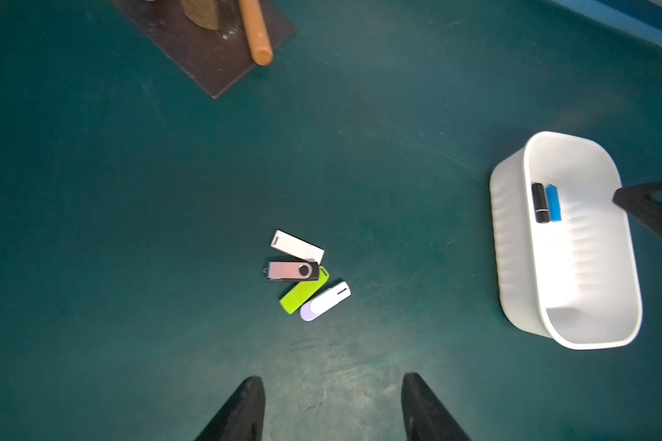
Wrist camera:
Fingers up or down in cam image for the brown plate at pixel (x=213, y=69) ... up
forward reach from the gripper tips to the brown plate at pixel (x=213, y=69) ... 26 centimeters
